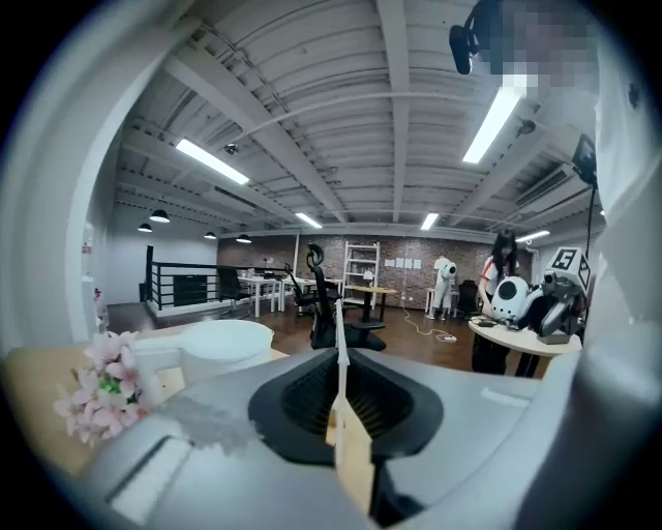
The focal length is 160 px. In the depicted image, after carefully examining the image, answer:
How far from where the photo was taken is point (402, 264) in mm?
4303

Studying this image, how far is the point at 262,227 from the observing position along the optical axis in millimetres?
5175

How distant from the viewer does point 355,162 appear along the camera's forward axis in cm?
231.2

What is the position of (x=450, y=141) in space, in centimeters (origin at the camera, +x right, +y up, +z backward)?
(151.3, 165.1, -142.0)

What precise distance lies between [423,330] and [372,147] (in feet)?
10.927

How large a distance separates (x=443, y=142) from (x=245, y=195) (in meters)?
3.881

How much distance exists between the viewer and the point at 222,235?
5.172 m

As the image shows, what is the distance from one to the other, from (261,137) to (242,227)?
468.3 centimetres

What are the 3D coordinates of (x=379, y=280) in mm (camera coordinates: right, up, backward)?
(1312, -363, -4477)

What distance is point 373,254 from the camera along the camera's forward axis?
176.76 inches

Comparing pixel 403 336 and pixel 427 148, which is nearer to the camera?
pixel 427 148

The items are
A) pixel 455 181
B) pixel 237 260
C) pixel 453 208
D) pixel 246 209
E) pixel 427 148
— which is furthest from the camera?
pixel 237 260

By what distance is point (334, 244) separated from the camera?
4.811m

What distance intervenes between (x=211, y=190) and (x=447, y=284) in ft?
18.791

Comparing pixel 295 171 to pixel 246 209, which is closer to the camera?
pixel 295 171

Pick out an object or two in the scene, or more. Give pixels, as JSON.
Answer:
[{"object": "card", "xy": [340, 357]}]

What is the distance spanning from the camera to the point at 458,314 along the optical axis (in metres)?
3.498

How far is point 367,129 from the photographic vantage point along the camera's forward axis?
163.1 centimetres
